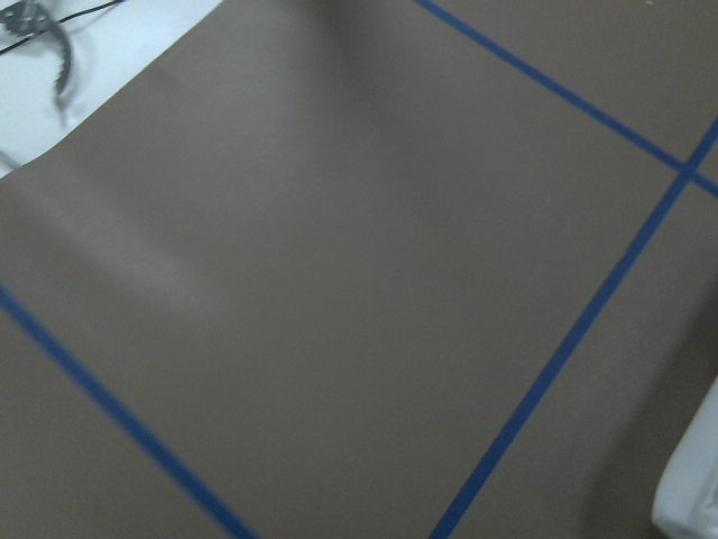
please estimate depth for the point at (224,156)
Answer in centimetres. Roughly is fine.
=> 41
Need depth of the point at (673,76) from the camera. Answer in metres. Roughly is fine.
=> 0.45
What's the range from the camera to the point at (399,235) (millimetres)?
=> 395
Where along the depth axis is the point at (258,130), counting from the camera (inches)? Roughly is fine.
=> 16
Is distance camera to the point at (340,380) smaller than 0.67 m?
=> Yep.
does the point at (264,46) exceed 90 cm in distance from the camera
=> Nope.
